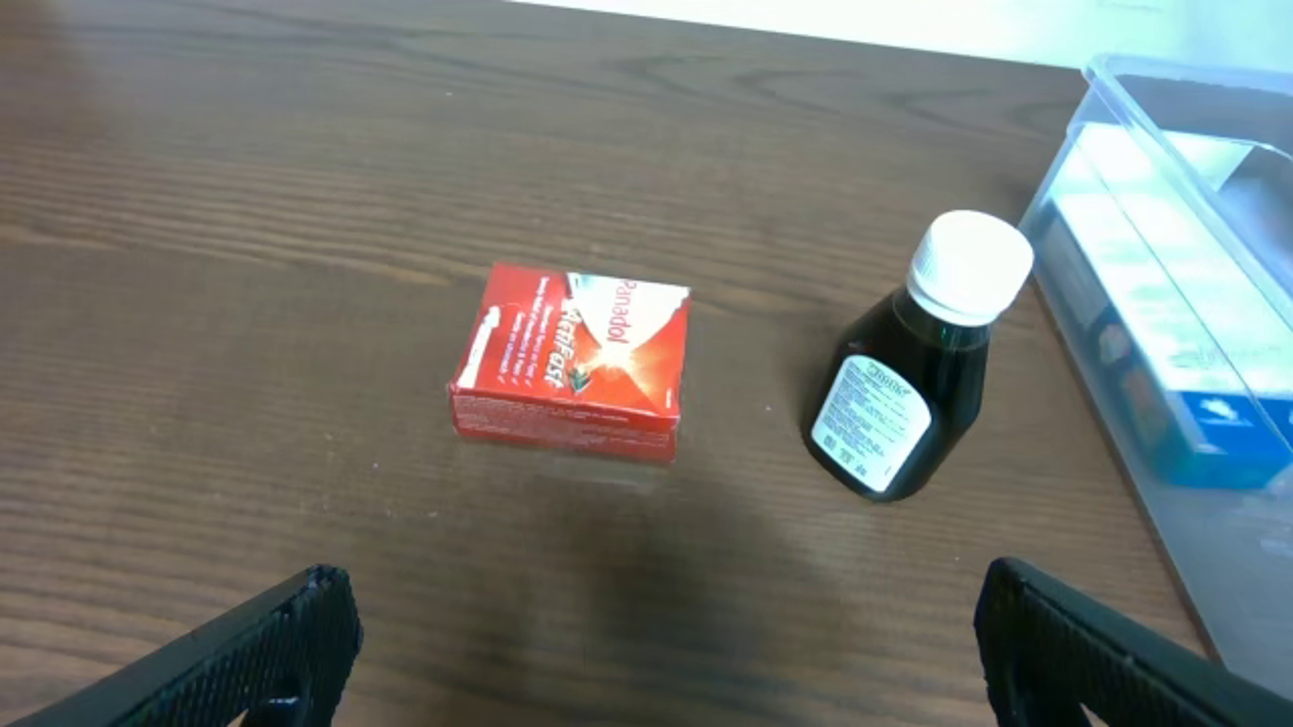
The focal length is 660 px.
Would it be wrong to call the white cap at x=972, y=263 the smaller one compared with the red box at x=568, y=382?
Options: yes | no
no
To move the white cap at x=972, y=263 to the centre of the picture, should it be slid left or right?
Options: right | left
left
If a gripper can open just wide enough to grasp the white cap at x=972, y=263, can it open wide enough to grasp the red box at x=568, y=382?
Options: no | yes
no
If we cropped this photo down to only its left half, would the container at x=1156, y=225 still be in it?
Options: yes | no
no
